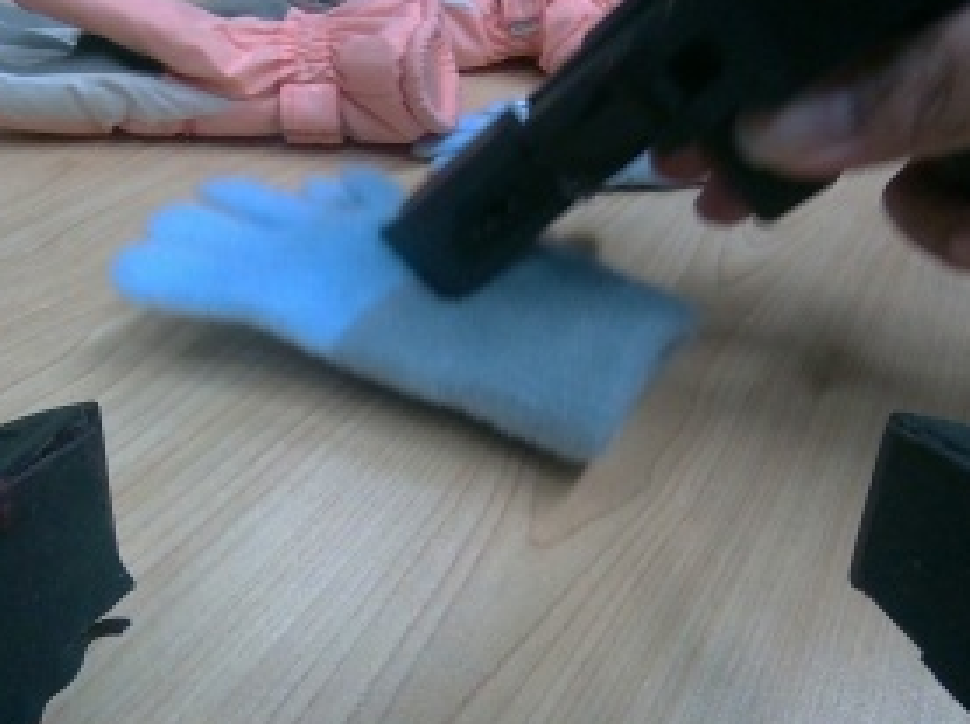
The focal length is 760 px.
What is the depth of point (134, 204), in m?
0.259
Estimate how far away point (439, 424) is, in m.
0.185
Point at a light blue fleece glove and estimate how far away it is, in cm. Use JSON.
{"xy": [534, 355], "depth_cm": 17.3}
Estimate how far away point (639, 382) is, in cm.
17.1
